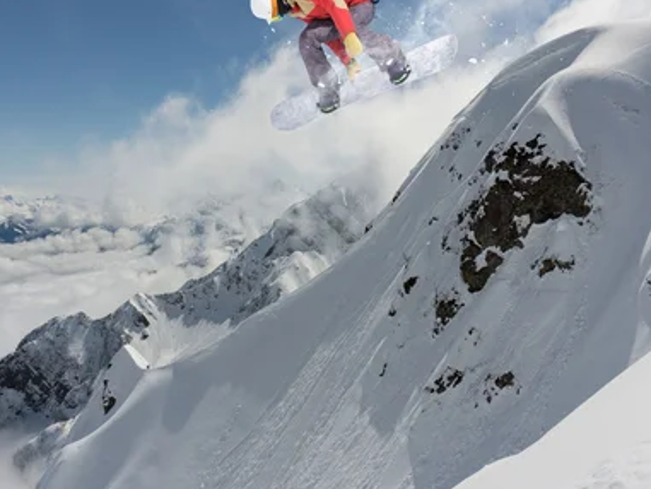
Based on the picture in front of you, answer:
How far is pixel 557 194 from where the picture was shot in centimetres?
3101

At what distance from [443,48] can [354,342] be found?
1103 inches

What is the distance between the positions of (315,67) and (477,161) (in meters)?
33.1

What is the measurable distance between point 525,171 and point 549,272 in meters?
7.27

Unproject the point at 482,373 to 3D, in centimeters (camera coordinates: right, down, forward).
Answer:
(879, 716, 2916)

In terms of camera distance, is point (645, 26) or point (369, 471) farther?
point (645, 26)

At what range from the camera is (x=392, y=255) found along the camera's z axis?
44.9 m

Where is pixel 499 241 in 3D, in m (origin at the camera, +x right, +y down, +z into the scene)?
(11.25, -0.20, 33.25)

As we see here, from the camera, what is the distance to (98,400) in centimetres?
6936

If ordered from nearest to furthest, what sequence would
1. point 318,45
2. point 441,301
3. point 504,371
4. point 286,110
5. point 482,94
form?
point 318,45
point 286,110
point 504,371
point 441,301
point 482,94

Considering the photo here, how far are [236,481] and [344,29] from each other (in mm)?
36333

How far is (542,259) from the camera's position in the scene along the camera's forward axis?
30132mm

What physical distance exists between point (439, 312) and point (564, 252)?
9379 millimetres

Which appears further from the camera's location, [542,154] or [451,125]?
[451,125]

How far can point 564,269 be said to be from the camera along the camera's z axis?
2876cm

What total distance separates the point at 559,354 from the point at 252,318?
102 feet

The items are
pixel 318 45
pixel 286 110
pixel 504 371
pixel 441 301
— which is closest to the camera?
pixel 318 45

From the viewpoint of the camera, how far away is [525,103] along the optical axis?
130ft

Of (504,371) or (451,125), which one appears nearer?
(504,371)

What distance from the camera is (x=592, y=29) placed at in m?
40.6

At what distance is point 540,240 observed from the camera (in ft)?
102

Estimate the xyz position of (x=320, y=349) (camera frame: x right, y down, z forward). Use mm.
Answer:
(-385, 8614, 43118)

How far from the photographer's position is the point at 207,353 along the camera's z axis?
49360 mm
